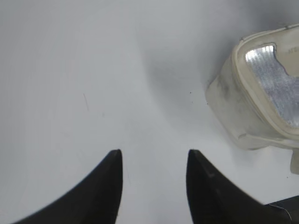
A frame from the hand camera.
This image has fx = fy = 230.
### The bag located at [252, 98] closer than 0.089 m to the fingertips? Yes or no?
no

